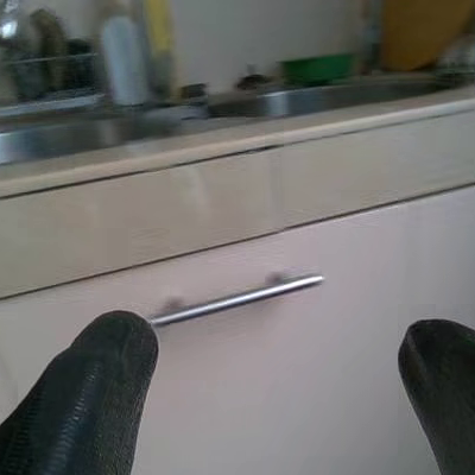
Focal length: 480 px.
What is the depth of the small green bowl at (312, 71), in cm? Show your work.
Actual size: about 13.0 cm
Endpoints: (283, 75), (352, 66)
Apparent size = sqrt((352 - 283)^2 + (75 - 66)^2) = 70 px
Distance = focal length * actual size / apparent size = 480 * 13.0 / 70 = 89.1 cm
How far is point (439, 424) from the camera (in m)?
0.086
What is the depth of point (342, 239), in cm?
43.3
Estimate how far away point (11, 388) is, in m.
0.379
